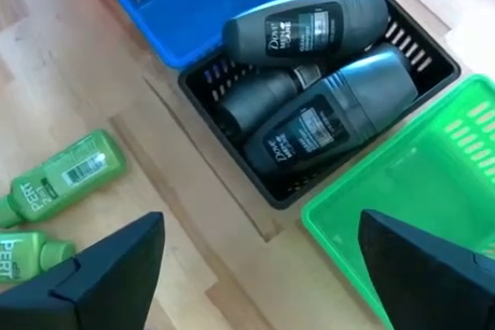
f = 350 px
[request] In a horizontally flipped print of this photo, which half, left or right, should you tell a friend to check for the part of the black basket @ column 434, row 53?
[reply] left
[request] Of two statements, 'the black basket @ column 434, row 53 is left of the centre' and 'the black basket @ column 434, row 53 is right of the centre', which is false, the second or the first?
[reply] the first
